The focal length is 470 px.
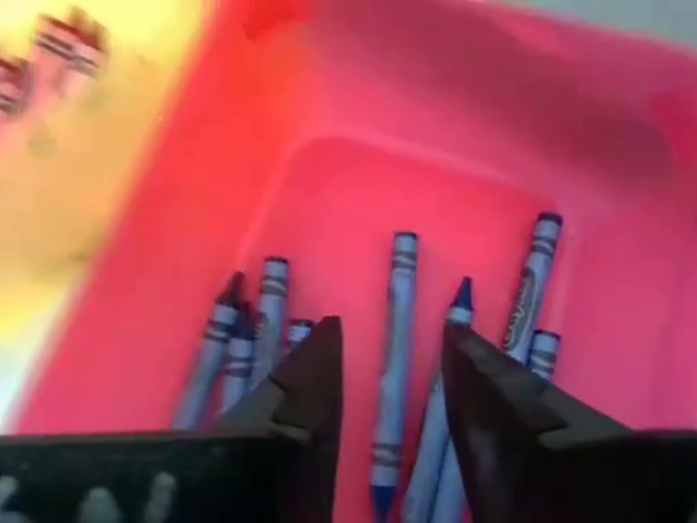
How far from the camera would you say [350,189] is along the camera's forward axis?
0.560ft

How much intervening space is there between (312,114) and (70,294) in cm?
10.8

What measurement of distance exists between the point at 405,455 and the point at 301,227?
8.2 cm

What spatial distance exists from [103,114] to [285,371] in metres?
0.15

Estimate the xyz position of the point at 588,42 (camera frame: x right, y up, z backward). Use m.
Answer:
(0.063, 0.058, -0.123)

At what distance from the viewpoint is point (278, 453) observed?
0.04 metres

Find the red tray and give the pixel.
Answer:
(636, 218)

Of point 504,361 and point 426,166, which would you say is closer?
point 504,361

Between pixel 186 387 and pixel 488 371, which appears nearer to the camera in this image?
pixel 488 371

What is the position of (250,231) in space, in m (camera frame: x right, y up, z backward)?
(-0.034, 0.010, -0.166)

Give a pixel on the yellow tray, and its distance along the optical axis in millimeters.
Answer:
[57, 191], 166 millimeters

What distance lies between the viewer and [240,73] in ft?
0.45

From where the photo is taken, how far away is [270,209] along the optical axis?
6.65 inches

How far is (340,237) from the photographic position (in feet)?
0.54

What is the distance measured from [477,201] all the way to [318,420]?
0.396 feet

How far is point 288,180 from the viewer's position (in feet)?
0.56

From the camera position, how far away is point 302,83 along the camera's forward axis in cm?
16.2

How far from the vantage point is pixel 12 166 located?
0.558ft

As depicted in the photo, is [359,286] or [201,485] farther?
[359,286]
